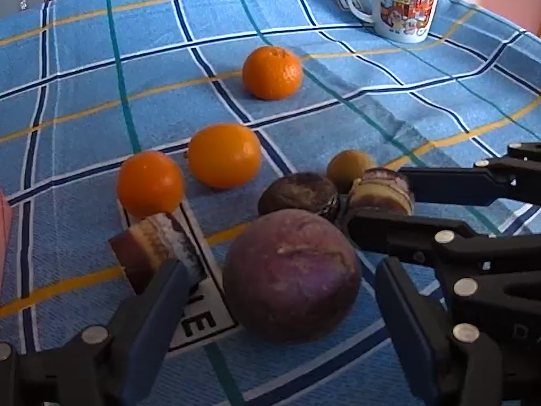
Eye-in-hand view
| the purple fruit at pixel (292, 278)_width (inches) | 1.8 |
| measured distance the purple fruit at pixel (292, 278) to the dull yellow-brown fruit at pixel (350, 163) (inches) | 3.7 |
